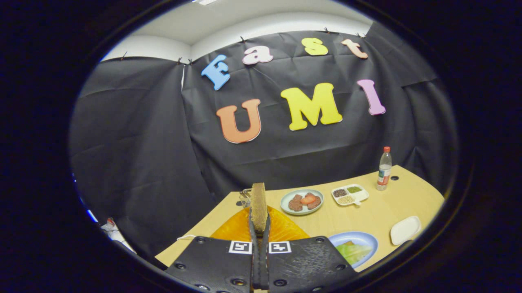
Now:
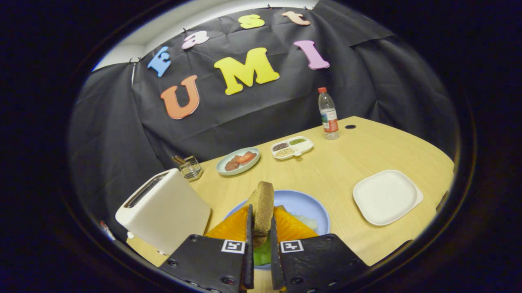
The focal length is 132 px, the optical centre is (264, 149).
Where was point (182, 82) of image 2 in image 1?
[244, 104]
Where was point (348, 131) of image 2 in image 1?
[393, 183]
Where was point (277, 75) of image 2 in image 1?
[340, 118]
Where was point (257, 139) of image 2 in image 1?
[311, 178]
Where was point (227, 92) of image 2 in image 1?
[291, 127]
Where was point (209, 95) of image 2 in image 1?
[271, 125]
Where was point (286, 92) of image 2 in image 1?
[346, 137]
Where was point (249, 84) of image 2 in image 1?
[314, 122]
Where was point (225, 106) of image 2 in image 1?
[286, 140]
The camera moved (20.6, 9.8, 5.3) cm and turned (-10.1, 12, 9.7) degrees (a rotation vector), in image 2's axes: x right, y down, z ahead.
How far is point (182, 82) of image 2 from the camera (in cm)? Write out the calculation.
Same point in image 1: (244, 104)
Lens distortion: too large to triangulate
Estimated depth ≈ 67.8 cm
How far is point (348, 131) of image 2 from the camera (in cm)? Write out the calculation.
Same point in image 1: (393, 183)
Lens distortion: too large to triangulate
Estimated depth ≈ 49.5 cm
